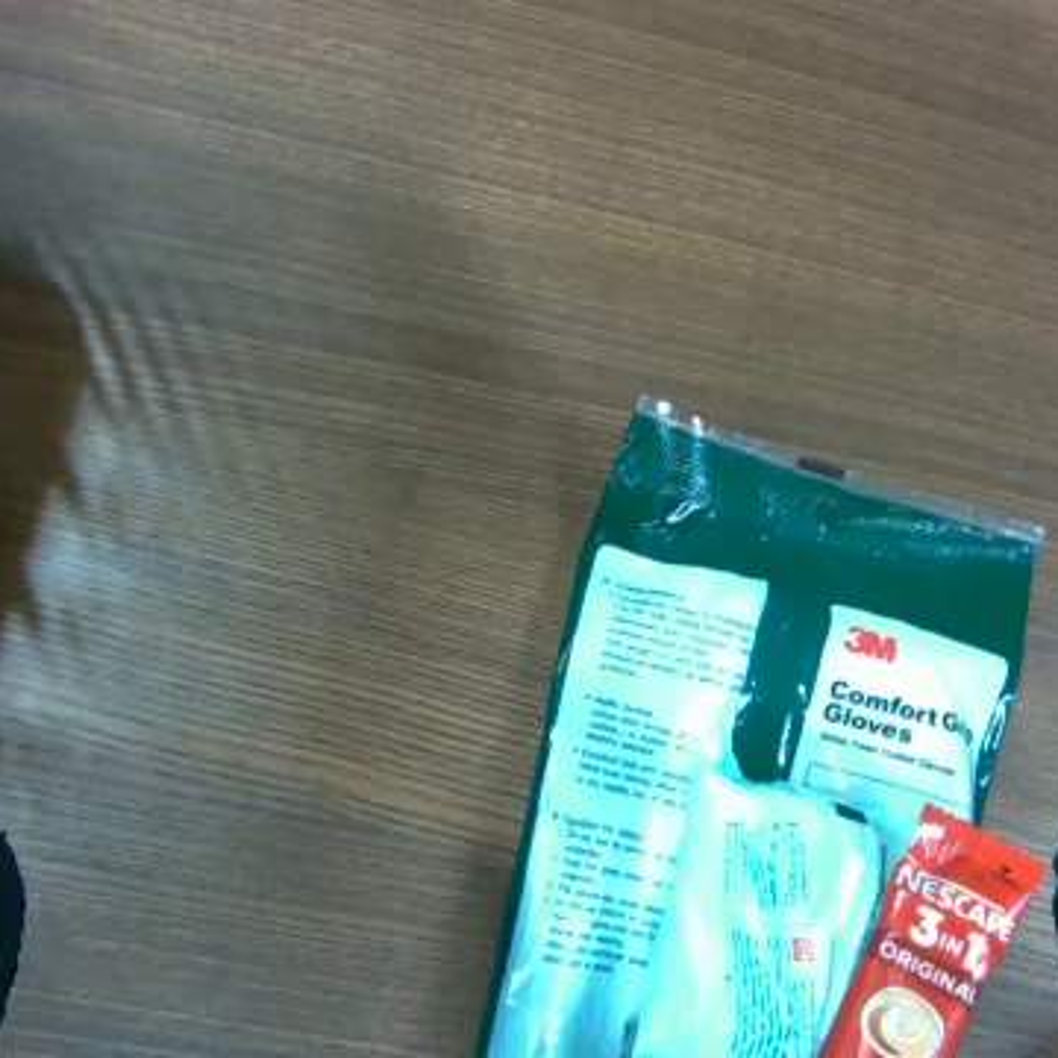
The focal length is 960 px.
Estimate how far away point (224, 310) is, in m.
0.30
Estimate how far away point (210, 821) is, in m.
0.26
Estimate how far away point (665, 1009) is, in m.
0.23
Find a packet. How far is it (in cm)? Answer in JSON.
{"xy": [965, 880], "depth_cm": 23.3}
